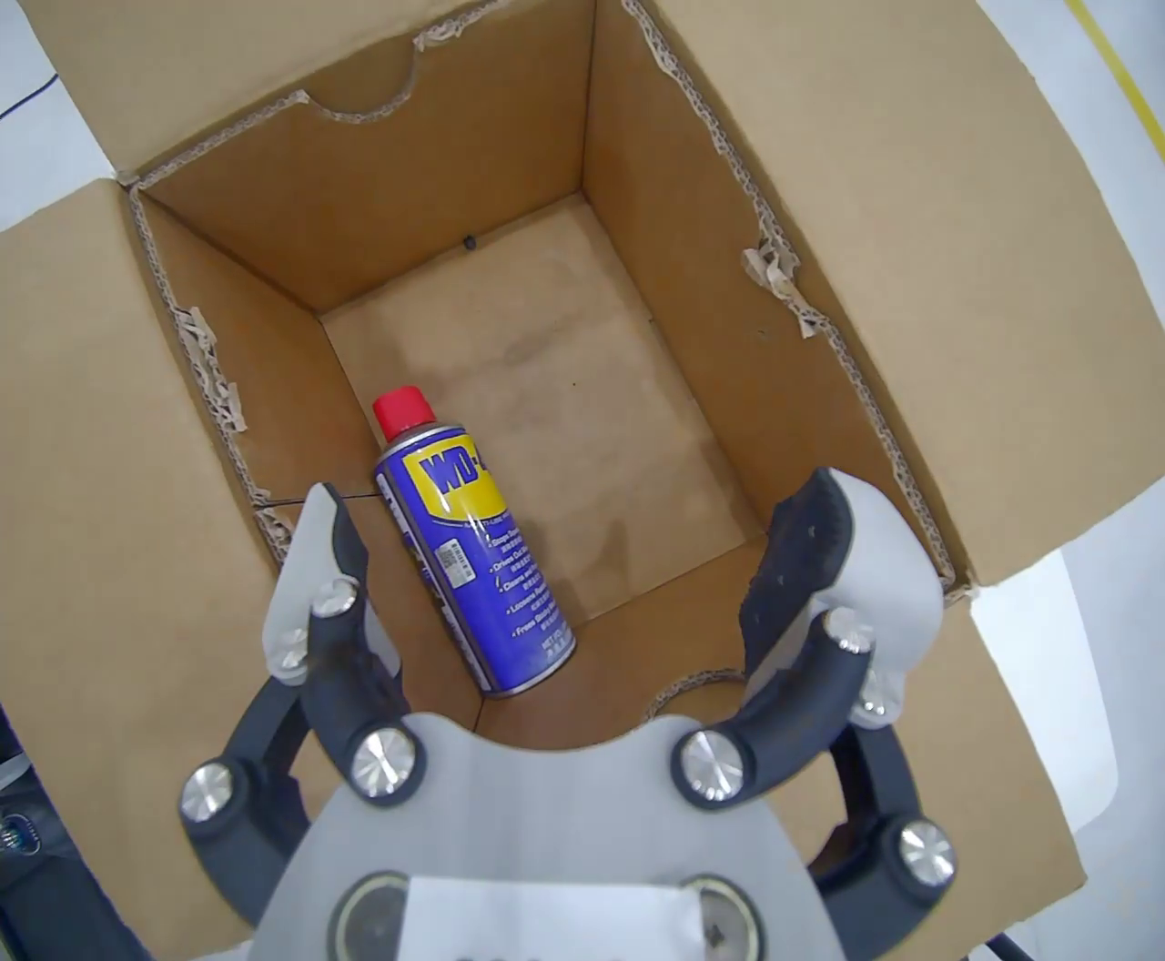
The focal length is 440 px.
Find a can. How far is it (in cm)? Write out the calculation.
Location: (469, 547)
Edges: (387, 392), (537, 683)
Apparent span = sqrt((537 - 387)^2 + (683 - 392)^2) = 327 px
Actual span: about 19.5 cm
Distance from the camera = focal length * actual span / apparent span = 440 * 19.5 / 327 = 26.2 cm
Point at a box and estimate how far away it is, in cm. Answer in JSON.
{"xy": [510, 126], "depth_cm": 23.6}
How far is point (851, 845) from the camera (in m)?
0.06
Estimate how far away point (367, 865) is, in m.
0.05
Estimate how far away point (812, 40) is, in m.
0.16
